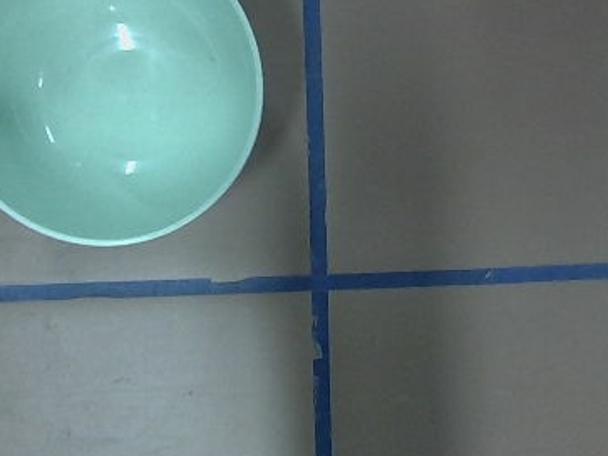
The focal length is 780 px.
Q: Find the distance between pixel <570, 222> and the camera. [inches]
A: 18.4in.
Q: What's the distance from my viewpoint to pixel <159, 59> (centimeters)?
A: 43.4cm.
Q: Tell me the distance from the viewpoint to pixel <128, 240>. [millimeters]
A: 391mm.
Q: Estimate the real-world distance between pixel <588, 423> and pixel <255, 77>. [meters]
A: 0.302m.
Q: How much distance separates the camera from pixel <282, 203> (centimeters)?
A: 45.9cm.
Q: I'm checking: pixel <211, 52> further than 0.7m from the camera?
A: No.
